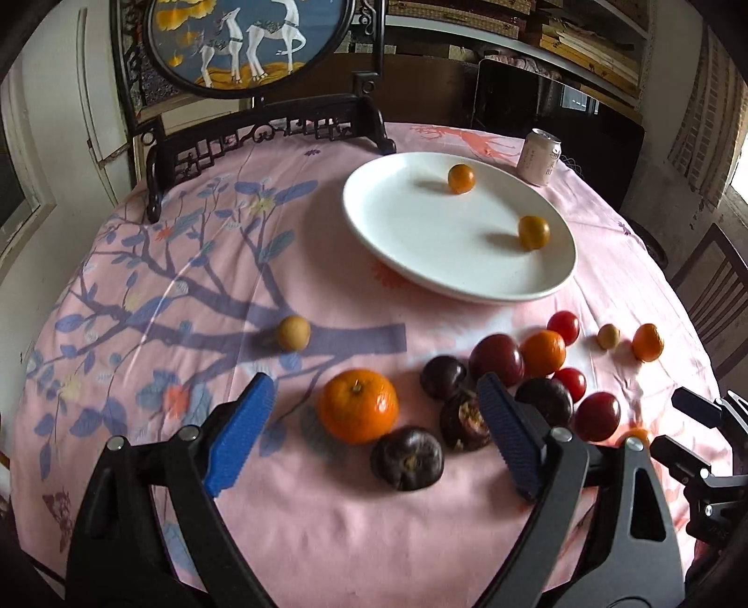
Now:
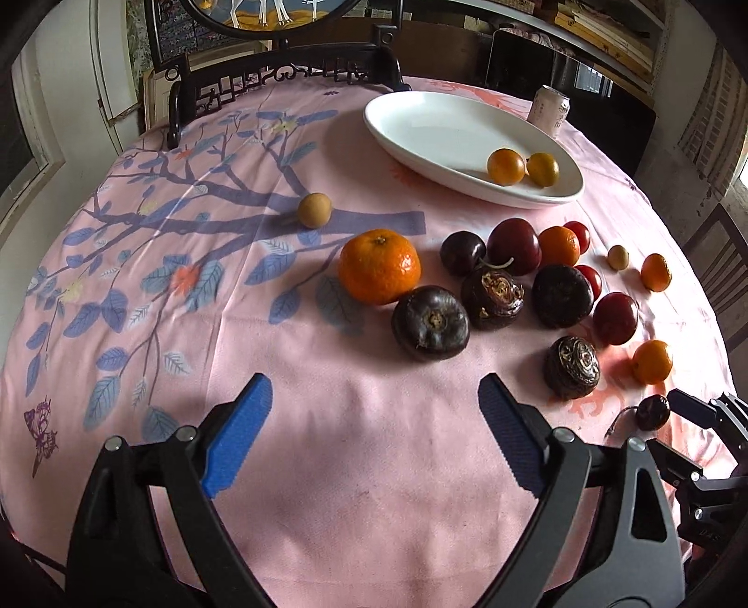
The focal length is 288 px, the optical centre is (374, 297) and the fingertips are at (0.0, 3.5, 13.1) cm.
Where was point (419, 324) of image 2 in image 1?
[395, 468]
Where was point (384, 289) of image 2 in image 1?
[362, 436]
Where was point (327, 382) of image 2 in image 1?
[317, 508]
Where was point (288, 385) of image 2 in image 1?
[282, 508]
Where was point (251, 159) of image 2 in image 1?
[229, 249]
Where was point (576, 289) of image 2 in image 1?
[556, 406]
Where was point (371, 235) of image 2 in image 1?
[348, 381]
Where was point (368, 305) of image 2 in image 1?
[348, 443]
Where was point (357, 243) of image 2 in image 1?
[335, 389]
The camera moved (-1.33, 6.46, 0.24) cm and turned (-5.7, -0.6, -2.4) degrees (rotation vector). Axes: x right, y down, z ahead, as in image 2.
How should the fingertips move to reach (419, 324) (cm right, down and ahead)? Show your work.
Match in image 1: (395, 468)
Lens distortion: too large to triangulate
Depth: about 14.0 cm
Right of the camera = (x - centre x) * depth / focal length = (419 - 374) * 14.0 / 288 = 2.2 cm
Down from the camera = (y - centre y) * depth / focal length = (324 - 297) * 14.0 / 288 = 1.3 cm
Offset = (right, down, depth) - fingertips = (2.2, 1.3, 14.0) - (0.0, 3.5, 13.1) = (2.2, -2.2, 0.9) cm
Would closing now pinch that exact spot? no
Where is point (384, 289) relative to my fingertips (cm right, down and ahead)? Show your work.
Match in image 1: (362, 436)
Lens distortion: too large to triangulate
Depth: about 14.7 cm
Right of the camera = (x - centre x) * depth / focal length = (384 - 374) * 14.7 / 288 = 0.5 cm
Down from the camera = (y - centre y) * depth / focal length = (289 - 297) * 14.7 / 288 = -0.4 cm
Offset = (right, down, depth) - fingertips = (0.5, -0.4, 14.7) - (0.0, 3.5, 13.1) = (0.5, -3.9, 1.6) cm
Would closing now pinch that exact spot? no
